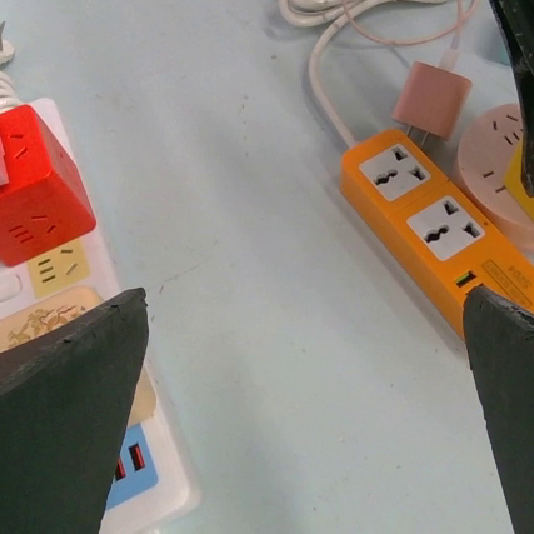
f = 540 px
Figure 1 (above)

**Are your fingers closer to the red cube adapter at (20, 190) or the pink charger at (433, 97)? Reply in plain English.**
The answer is the red cube adapter.

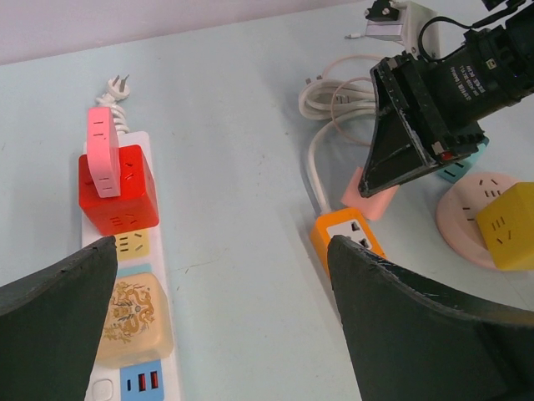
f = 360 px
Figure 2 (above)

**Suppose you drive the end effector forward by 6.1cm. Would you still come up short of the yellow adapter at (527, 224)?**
Yes.

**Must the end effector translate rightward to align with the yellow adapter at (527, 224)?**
Yes.

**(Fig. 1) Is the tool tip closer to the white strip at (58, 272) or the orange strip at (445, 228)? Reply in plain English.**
My pick is the orange strip.

